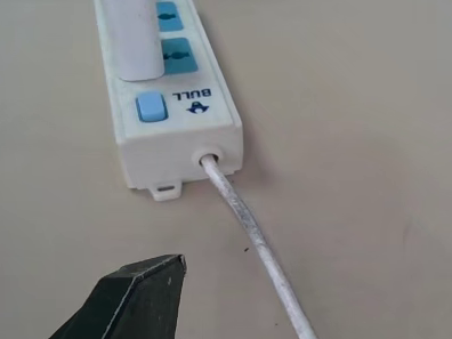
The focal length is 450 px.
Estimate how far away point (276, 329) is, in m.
0.178
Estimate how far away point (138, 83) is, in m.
0.214
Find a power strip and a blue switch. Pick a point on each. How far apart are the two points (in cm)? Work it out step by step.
Power strip: at (175, 118), depth ≈ 20.2 cm
Blue switch: at (150, 103), depth ≈ 20.1 cm
Difference in the image plane ≈ 1.3 cm
Depth difference = 20.2 - 20.1 = 0.1 cm
Distance = √(difference in the image plane² + depth difference²) = √(1.3² + 0.1²) = 1.3 cm
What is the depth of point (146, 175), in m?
0.208
